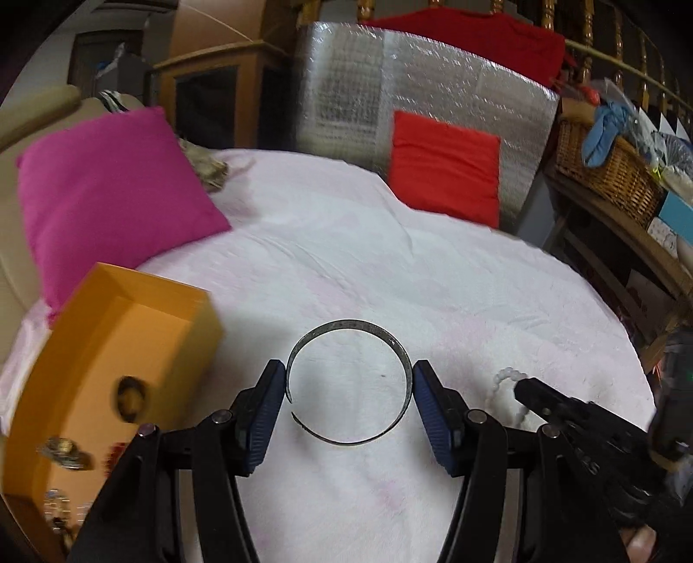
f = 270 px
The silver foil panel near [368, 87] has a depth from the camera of 73cm.
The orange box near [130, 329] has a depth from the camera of 24cm.
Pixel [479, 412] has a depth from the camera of 8cm.
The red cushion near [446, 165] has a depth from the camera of 74cm.
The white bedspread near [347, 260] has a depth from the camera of 41cm.
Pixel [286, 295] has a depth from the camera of 33cm.
